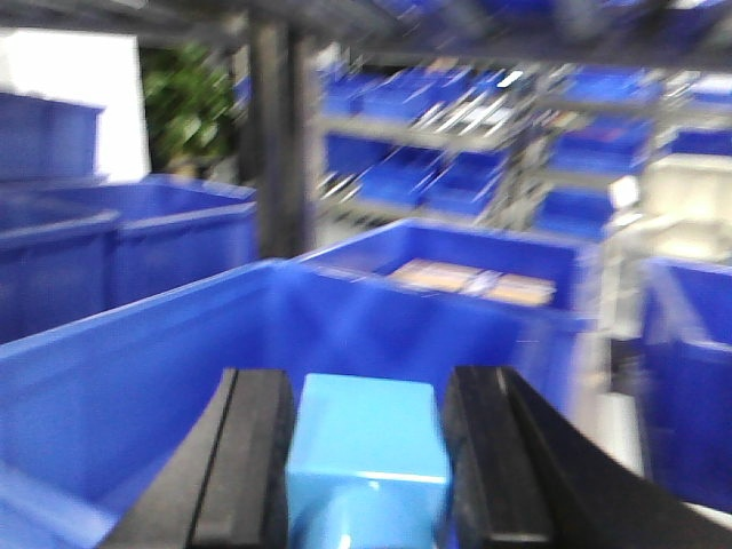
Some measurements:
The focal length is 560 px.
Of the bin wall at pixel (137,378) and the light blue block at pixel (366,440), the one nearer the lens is the light blue block.
